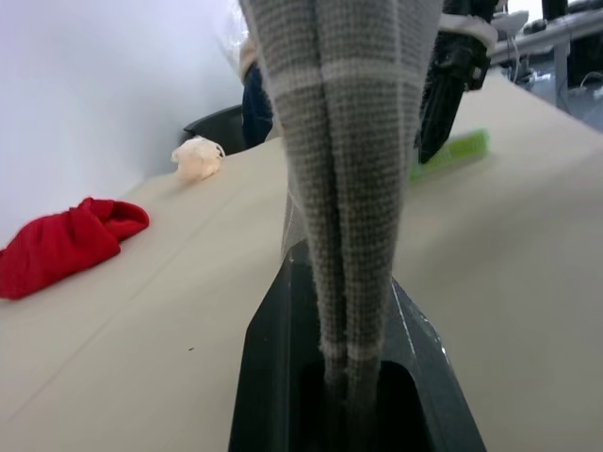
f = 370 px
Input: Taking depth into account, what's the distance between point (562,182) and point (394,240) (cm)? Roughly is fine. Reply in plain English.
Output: Point (394,240) lies at a distance from point (562,182) of about 26 centimeters.
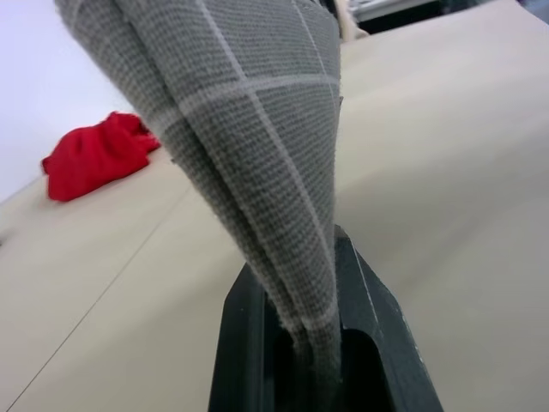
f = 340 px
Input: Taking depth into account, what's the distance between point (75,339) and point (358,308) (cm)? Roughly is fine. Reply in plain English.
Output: Point (358,308) lies at a distance from point (75,339) of about 23 centimeters.
